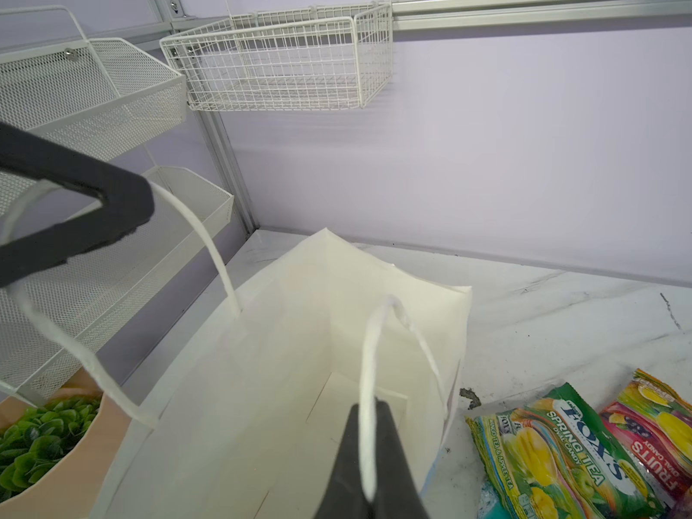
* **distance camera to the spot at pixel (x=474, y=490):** 33 centimetres.
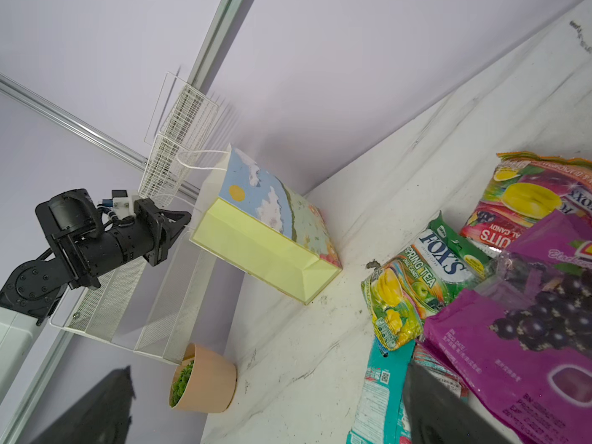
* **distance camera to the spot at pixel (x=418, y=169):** 51 centimetres.
